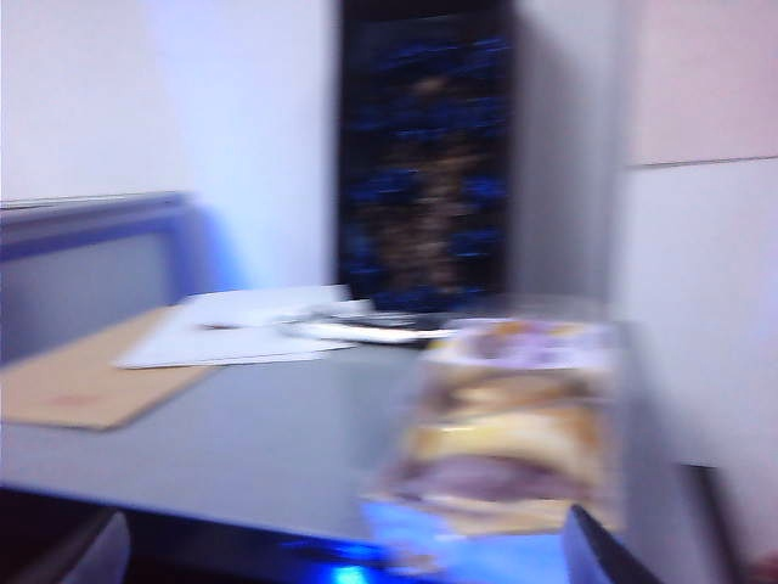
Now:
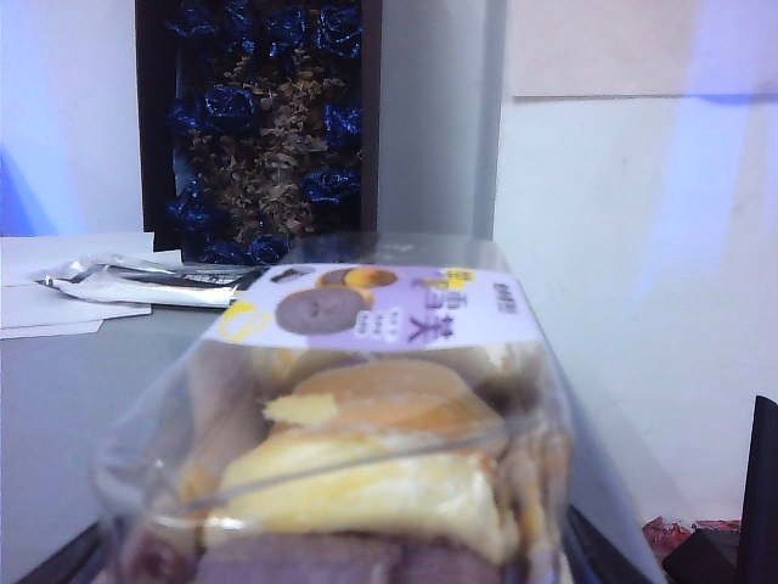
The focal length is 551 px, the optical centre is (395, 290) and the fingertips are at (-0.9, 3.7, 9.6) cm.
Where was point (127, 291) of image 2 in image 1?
[334, 331]
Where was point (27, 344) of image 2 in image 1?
[276, 366]
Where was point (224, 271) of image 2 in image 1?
[396, 316]
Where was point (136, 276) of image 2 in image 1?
[336, 321]
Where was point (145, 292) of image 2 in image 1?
[346, 332]
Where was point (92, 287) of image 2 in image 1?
[310, 328]
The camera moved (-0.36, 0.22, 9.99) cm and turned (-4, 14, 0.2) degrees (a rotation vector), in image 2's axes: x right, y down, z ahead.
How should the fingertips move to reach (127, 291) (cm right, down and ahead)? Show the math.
Same point in image 1: (334, 331)
Lens distortion: small
Corrected for the turn = (334, 331) rotated by (4, -14, -0.2) degrees = (191, 294)
Disparity in x = 191 - 127 = 64 px
Pixels from centre = 191 - 395 = -204 px
Depth = (focal length * move right - pixels from centre * move ahead) / disparity = (551 * (-0.36) - (-204) * 9.99) / 64 = (-198.36 - (-2037.96)) / 64 = 1839.6 / 64 = 28.7 cm
Right of the camera = (x - centre x) * depth / focal length = (127 - 395) * 28.7 / 551 = -14.0 cm
Down from the camera = (y - centre y) * depth / focal length = (291 - 290) * 28.7 / 551 = 0.1 cm
From the fingertips = (right, down, depth) - fingertips = (-14.0, 0.1, 28.7) - (-0.9, 3.7, 9.6) = (-13.1, -3.6, 19.1) cm
Is that point where the fingertips would close? no
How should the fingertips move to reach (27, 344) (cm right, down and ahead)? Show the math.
Same point in image 1: (276, 366)
Lens distortion: small
Corrected for the turn = (276, 366) rotated by (4, -14, -0.2) degrees = (126, 333)
Disparity in x = 126 - 27 = 99 px
Pixels from centre = 126 - 395 = -269 px
Depth = (focal length * move right - pixels from centre * move ahead) / disparity = (551 * (-0.36) - (-269) * 9.99) / 99 = (-198.36 - (-2687.31)) / 99 = 2488.95 / 99 = 25.1 cm
Right of the camera = (x - centre x) * depth / focal length = (27 - 395) * 25.1 / 551 = -16.8 cm
Down from the camera = (y - centre y) * depth / focal length = (344 - 290) * 25.1 / 551 = 2.5 cm
From the fingertips = (right, down, depth) - fingertips = (-16.8, 2.5, 25.1) - (-0.9, 3.7, 9.6) = (-15.9, -1.2, 15.5) cm
Is that point where the fingertips would close? no
